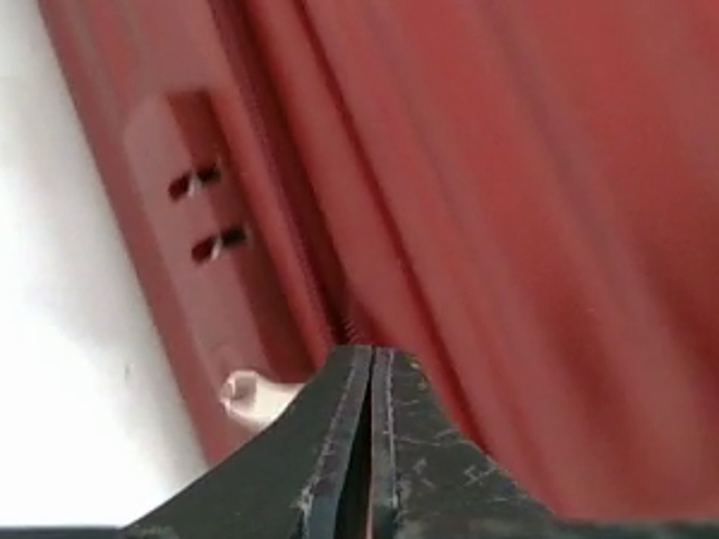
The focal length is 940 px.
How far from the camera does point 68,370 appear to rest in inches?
11.60

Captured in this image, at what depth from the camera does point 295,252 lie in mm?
214

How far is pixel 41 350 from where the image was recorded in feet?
0.956

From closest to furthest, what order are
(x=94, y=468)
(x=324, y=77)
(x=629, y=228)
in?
(x=629, y=228)
(x=324, y=77)
(x=94, y=468)

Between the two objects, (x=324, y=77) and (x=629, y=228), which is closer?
(x=629, y=228)

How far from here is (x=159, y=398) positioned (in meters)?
0.309

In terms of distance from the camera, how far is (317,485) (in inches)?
3.56

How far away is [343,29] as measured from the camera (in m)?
0.197

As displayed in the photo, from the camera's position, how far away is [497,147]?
0.176 metres

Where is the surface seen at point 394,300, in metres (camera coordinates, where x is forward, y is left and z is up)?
(0.207, -0.008, -0.007)

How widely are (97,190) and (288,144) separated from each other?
0.125m

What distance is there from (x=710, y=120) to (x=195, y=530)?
0.361 feet

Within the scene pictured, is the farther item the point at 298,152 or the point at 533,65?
the point at 298,152

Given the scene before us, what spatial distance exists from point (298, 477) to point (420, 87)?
0.111 metres

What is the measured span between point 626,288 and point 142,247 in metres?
0.181

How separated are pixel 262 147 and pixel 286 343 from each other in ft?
0.149

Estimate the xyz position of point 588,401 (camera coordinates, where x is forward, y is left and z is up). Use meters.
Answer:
(0.173, -0.043, -0.025)

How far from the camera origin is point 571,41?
161 millimetres

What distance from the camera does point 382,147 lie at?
0.197 metres

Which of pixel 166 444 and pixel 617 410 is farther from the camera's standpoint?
pixel 166 444

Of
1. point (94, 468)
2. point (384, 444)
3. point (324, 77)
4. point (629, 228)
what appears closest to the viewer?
point (384, 444)

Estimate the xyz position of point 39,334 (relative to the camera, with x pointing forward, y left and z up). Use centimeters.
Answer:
(29.3, 9.8, -2.0)

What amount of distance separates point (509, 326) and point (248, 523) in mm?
111
